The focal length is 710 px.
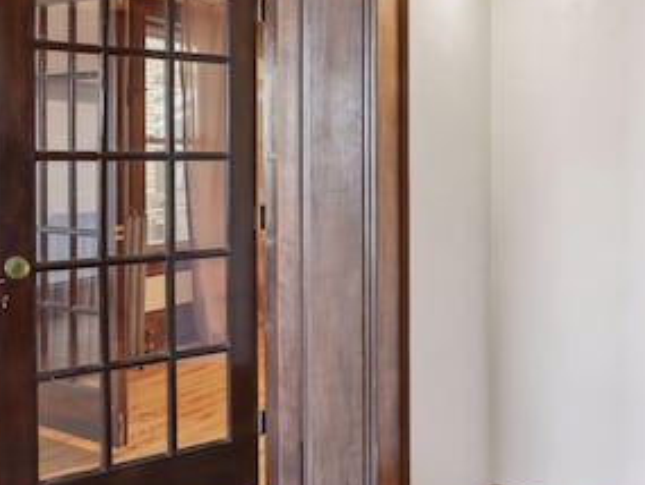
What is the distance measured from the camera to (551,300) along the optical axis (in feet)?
6.59

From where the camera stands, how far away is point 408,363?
1732 mm

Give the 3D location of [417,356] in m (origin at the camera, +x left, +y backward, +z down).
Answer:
(-0.25, -1.79, 0.28)

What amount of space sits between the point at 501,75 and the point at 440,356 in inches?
32.9

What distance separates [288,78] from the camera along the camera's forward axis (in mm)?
2547

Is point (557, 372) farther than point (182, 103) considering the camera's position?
No

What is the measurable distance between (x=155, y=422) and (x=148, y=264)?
31.8 inches

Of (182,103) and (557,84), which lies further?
(182,103)

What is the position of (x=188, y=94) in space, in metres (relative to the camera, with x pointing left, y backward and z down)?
(0.48, -2.74, -0.56)

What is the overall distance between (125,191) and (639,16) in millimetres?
1894

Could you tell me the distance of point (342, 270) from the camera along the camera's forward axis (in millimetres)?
1658

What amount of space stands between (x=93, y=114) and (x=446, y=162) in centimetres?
144

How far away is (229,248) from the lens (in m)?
2.79

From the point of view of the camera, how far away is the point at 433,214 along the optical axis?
1811mm

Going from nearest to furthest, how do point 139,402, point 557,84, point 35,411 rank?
point 557,84, point 35,411, point 139,402

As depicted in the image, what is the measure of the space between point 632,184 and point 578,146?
0.19 m

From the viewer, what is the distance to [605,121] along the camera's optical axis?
1840mm

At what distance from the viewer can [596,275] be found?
191 cm

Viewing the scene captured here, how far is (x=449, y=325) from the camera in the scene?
6.30 ft

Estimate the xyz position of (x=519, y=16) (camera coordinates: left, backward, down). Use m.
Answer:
(-0.58, -1.96, -0.66)

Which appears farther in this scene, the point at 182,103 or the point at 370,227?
the point at 182,103

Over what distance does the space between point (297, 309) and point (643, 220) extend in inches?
49.2

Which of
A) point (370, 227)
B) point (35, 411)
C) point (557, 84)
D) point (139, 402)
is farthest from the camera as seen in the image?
point (139, 402)
